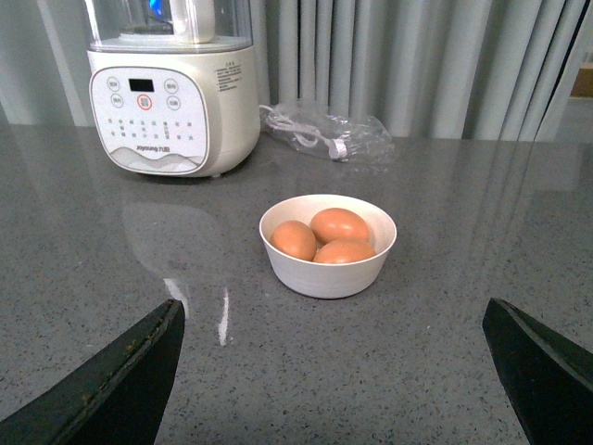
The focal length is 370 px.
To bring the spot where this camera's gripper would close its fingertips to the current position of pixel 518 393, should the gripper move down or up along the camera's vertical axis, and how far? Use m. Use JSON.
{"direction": "down", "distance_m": 0.017}

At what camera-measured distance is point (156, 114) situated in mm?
446

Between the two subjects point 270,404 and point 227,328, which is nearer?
point 270,404

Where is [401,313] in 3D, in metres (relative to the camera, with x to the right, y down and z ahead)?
(0.084, 0.070, 0.297)

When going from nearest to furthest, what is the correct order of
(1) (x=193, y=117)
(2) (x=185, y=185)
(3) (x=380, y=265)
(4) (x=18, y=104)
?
1. (3) (x=380, y=265)
2. (1) (x=193, y=117)
3. (2) (x=185, y=185)
4. (4) (x=18, y=104)

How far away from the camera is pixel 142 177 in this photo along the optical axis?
21.01 inches

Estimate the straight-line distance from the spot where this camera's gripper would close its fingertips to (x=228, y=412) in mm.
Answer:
161

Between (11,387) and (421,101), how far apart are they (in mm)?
709

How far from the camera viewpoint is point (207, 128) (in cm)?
45.2

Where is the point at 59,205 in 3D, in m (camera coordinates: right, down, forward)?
(-0.298, -0.027, 0.459)

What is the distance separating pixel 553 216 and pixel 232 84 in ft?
1.398

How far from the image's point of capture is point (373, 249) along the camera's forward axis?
0.314 metres

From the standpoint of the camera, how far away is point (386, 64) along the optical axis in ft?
2.199

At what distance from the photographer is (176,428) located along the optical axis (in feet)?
0.705

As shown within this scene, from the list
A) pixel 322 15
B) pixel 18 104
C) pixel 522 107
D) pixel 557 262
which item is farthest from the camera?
pixel 18 104

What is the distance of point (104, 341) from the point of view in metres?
0.271

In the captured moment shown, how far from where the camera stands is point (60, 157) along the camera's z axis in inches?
24.08

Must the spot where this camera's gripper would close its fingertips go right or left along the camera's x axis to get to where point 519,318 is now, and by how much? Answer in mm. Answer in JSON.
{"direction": "right", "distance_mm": 46}

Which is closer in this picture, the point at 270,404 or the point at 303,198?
the point at 270,404

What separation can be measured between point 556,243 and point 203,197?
41.1cm

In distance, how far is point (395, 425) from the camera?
8.57 inches

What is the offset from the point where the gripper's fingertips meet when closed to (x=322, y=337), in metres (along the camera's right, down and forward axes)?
(0.011, 0.060, 0.175)

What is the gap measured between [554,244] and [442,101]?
39.4 cm

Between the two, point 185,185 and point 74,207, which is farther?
point 185,185

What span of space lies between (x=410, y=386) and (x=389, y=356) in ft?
0.084

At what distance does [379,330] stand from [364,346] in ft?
0.068

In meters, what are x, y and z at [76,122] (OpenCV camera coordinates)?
(-0.463, -0.219, 0.766)
